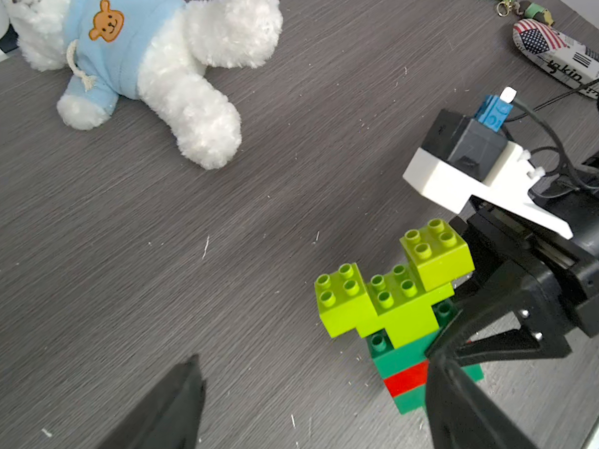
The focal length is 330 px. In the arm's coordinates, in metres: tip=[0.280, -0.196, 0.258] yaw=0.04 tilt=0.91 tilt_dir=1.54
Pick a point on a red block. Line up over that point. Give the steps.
Red block: at (407, 380)
Spot straight below the gripper: (284, 368)
Offset right in the image ≈ 0.076 m
Offset up in the image ≈ -0.005 m
Image right, in the arm's axes = (cos(yaw), sin(yaw)) = (cos(0.04), sin(0.04)) = (0.999, 0.040)
Image up, in the arm's axes = (-sin(yaw), cos(yaw)) = (-0.040, 0.999)
Move = offset right · image right + offset up · image up = 0.076 · (0.999, 0.040) + (-0.005) · (-0.040, 0.999) = (0.076, -0.002) m
Goal = tip + move = (0.280, -0.196) + (0.076, -0.002) = (0.356, -0.198) m
Length of the move = √(0.076² + (-0.002)²) = 0.076 m
Already lined up (within 0.02 m)? 0.076 ≥ 0.02, so no
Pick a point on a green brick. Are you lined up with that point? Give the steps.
Green brick: at (437, 249)
Spot straight below the gripper: (284, 368)
Offset right in the image ≈ 0.080 m
Offset up in the image ≈ 0.060 m
Image right, in the arm's axes = (cos(yaw), sin(yaw)) = (cos(0.04), sin(0.04)) = (0.999, 0.040)
Image up, in the arm's axes = (-sin(yaw), cos(yaw)) = (-0.040, 0.999)
Move = offset right · image right + offset up · image up = 0.080 · (0.999, 0.040) + 0.060 · (-0.040, 0.999) = (0.078, 0.063) m
Goal = tip + move = (0.280, -0.196) + (0.078, 0.063) = (0.358, -0.133) m
Length of the move = √(0.078² + 0.063²) = 0.100 m
Lined up (within 0.02 m)? 0.100 ≥ 0.02, so no
